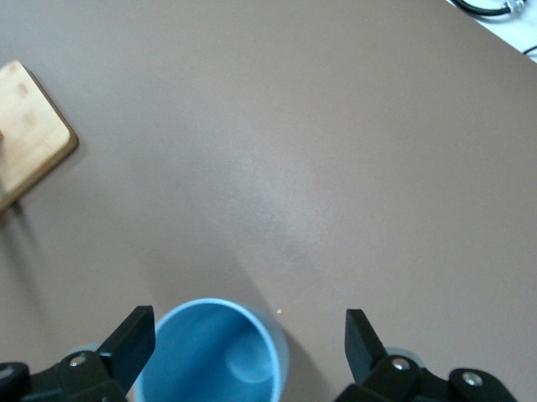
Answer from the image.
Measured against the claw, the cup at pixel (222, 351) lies left.
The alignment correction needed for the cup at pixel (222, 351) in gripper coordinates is 2.9 centimetres left and 6.4 centimetres down.
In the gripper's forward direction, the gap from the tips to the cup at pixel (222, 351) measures 9.0 centimetres.
